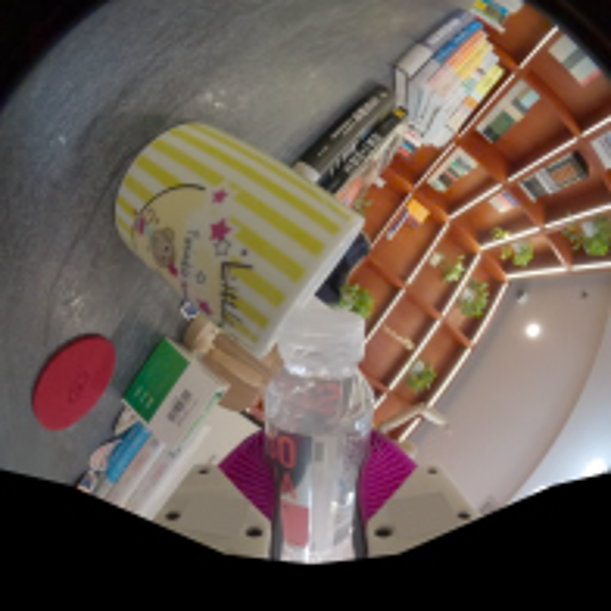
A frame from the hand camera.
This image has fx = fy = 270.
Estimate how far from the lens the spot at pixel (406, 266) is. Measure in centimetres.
225.7 cm from the camera.
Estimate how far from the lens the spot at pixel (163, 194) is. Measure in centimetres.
8.4 cm from the camera.
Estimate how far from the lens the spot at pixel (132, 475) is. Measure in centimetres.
23.6 cm from the camera.
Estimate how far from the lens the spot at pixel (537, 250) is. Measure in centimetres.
171.8 cm from the camera.
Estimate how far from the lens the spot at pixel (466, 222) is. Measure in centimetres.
220.1 cm from the camera.
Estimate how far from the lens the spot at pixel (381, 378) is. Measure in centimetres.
226.8 cm from the camera.
